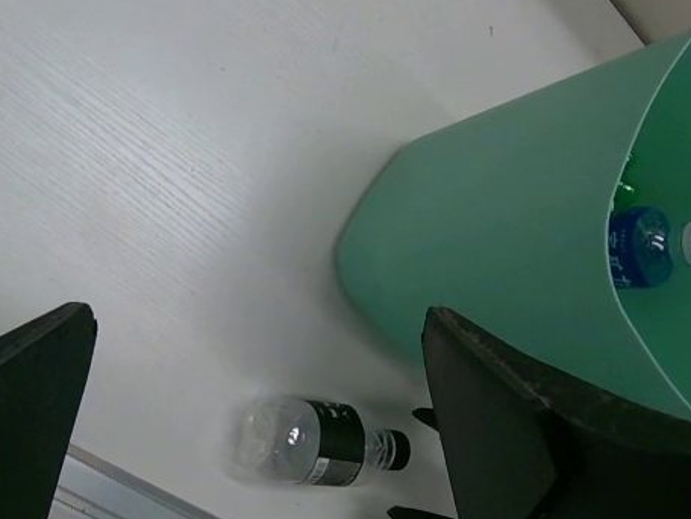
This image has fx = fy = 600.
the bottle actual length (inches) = 6
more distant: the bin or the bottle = bottle
